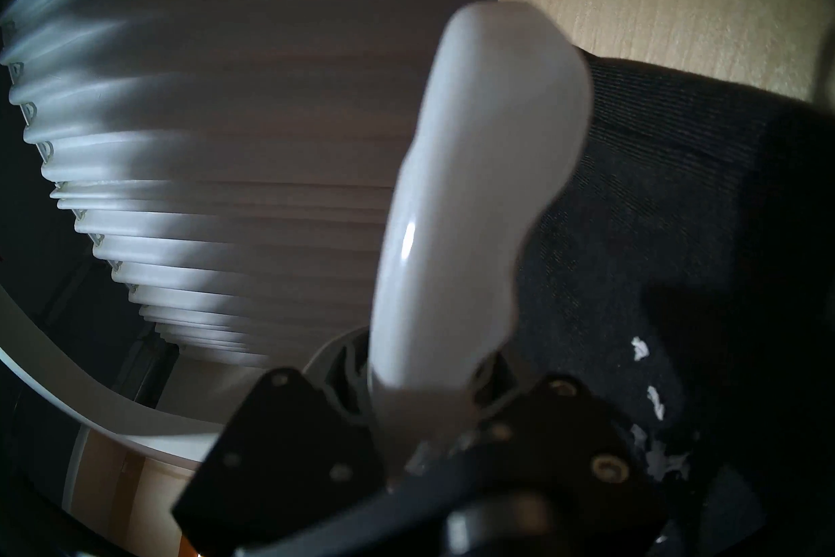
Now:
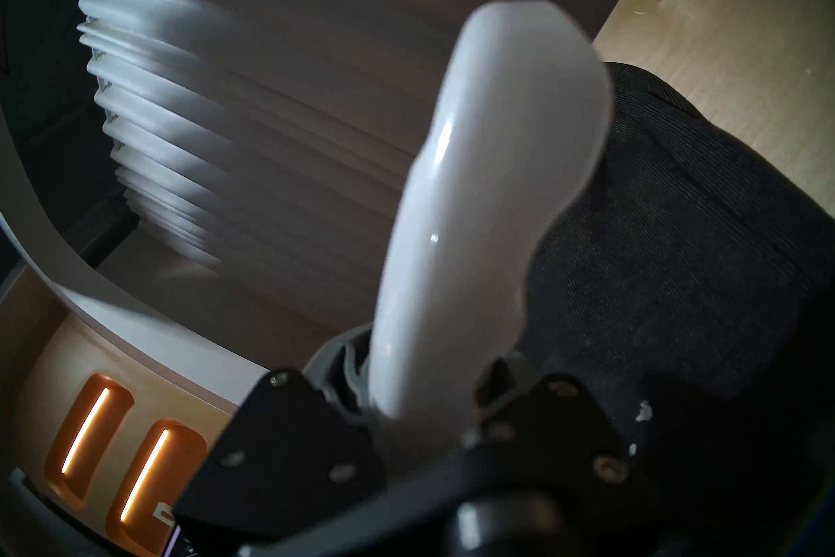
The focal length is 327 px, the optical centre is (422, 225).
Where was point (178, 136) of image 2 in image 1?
[183, 258]
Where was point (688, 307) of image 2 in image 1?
[631, 227]
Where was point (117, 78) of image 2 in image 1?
[106, 228]
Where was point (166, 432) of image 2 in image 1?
hidden
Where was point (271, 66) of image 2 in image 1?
[240, 162]
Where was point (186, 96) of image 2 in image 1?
[176, 220]
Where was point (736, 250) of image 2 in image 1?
[646, 156]
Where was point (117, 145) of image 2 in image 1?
[131, 288]
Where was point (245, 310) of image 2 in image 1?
hidden
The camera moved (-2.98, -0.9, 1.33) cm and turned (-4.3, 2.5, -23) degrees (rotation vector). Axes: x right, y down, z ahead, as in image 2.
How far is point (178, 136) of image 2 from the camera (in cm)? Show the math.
Same point in image 1: (183, 258)
Lens distortion: too large to triangulate
Depth ~ 153.9 cm
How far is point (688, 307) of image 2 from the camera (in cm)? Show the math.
Same point in image 1: (631, 227)
Lens distortion: too large to triangulate
Depth ~ 10.8 cm
